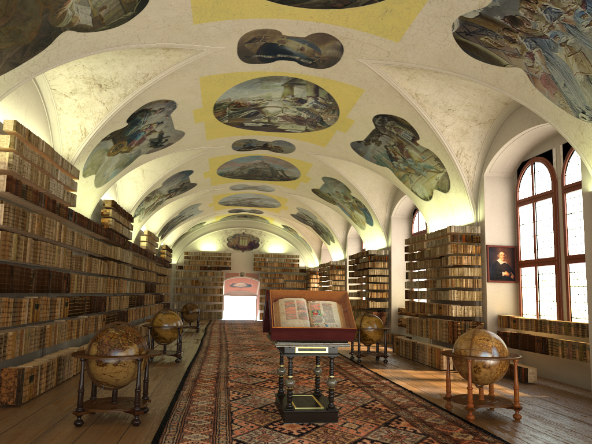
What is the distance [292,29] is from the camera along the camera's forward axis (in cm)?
1088

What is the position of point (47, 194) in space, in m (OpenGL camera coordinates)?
(-5.27, 0.80, -10.87)

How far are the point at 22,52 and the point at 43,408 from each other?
5.74 meters

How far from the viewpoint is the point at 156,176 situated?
1997 centimetres

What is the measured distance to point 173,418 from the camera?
302 inches

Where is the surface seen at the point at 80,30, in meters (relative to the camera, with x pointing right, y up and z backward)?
(-3.69, 3.45, -8.77)

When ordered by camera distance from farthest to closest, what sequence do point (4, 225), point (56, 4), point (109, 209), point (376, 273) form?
point (376, 273) → point (109, 209) → point (4, 225) → point (56, 4)

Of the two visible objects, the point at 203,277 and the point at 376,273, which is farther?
the point at 203,277

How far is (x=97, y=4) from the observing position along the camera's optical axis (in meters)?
8.43

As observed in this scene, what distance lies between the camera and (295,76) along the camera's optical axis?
13.2m

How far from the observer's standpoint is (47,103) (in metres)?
12.0

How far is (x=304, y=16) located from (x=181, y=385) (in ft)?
25.9

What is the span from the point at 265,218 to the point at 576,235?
27.0m

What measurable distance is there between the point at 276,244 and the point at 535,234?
1066 inches

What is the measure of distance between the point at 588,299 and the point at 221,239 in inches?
1209

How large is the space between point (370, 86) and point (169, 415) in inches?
359

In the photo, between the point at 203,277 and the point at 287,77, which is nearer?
the point at 287,77

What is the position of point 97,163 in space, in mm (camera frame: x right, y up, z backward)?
(-5477, 1901, -14138)

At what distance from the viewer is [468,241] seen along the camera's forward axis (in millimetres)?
13777

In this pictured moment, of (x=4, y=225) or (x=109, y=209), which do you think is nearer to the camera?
(x=4, y=225)

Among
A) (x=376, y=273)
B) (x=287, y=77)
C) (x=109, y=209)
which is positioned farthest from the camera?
(x=376, y=273)

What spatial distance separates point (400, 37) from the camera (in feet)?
34.6

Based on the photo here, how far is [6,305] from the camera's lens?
8678 millimetres
